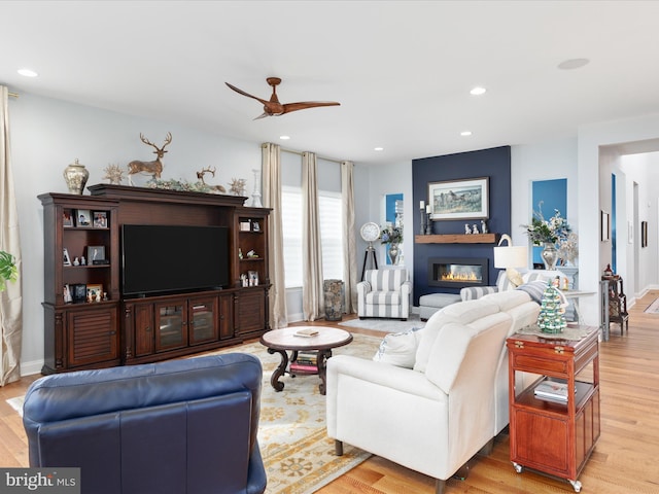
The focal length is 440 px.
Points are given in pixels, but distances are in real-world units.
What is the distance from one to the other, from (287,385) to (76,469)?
2984 millimetres

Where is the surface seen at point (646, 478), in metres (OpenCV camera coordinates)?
(1.73, 1.26, 2.38)

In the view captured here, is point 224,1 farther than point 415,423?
Yes

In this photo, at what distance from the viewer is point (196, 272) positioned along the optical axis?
5449 mm

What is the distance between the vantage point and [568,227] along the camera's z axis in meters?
6.51

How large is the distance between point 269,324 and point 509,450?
13.6 ft

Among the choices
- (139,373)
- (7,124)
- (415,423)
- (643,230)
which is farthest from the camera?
(643,230)

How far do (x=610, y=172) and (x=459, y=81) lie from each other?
3.79 meters

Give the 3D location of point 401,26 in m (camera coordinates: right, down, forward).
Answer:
(0.51, -1.57, 3.10)

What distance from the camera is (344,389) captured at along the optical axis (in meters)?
2.57

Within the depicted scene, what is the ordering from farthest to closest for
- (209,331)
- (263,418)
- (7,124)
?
1. (209,331)
2. (7,124)
3. (263,418)

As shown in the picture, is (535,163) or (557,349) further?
(535,163)

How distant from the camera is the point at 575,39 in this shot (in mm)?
3311

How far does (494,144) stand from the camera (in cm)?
688

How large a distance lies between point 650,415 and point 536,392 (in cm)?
145

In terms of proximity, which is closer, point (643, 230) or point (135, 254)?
point (135, 254)

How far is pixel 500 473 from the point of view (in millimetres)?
2451

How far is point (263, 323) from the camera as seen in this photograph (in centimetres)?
612

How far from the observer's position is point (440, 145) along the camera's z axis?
6.86 meters

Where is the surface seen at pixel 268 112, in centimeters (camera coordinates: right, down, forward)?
(-57, -124, 403)

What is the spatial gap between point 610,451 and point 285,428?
6.84ft

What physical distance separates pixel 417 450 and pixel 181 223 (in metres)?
4.30

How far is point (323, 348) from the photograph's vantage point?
12.0ft
